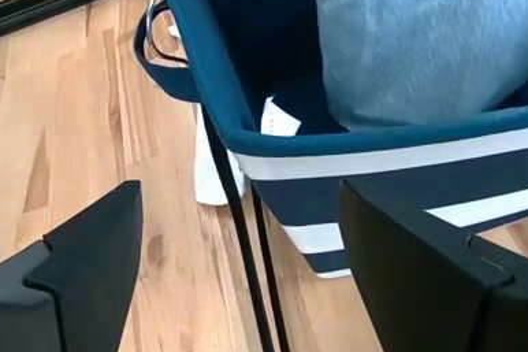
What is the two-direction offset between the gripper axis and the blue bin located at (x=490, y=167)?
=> Right by 10.3 cm; down by 2.3 cm.
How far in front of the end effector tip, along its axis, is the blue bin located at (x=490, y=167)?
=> 6.2 cm.
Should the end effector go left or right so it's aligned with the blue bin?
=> Right.
